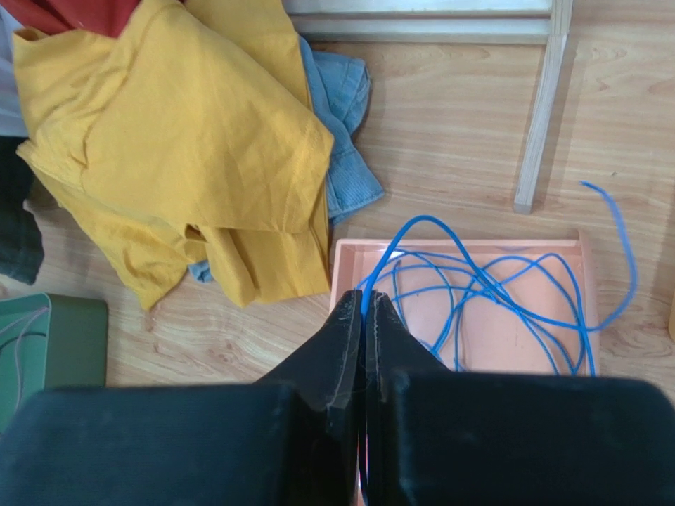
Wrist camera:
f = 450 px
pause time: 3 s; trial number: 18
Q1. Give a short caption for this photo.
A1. A gripper holds a blue cable above a pink tray, beside a pile of clothes.

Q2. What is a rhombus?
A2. A rhombus is a four-sided shape whose sides are all the same length.

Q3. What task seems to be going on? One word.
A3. Tidying

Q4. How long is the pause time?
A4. 3 seconds

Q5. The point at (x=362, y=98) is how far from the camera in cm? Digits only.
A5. 34.8

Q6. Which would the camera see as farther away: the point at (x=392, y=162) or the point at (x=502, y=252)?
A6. point at (x=392, y=162)

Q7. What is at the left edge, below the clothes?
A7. A green box

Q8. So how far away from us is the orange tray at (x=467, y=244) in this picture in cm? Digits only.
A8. 29.8

